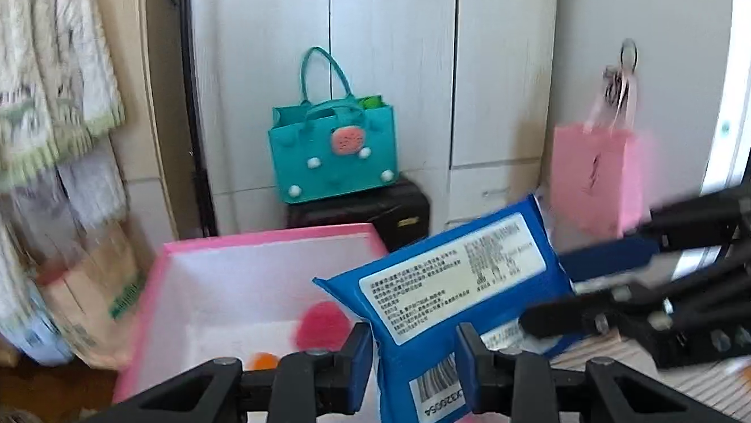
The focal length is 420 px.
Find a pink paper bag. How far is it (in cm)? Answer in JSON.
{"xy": [595, 164], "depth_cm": 103.1}
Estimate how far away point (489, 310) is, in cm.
17.2
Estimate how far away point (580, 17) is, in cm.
110.2
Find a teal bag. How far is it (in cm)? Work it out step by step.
Position in the image: (337, 146)
Opposite edges: (268, 132), (392, 109)
Span in pixels = √((392 − 268)² + (132 − 109)²) = 126 px
Actual span ≈ 29.1 cm
Distance = focal length × actual span ÷ span in pixels = 420 × 29.1 ÷ 126 = 97.0 cm
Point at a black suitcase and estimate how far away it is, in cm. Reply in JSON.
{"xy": [397, 208], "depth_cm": 104.8}
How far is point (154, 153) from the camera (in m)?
1.074
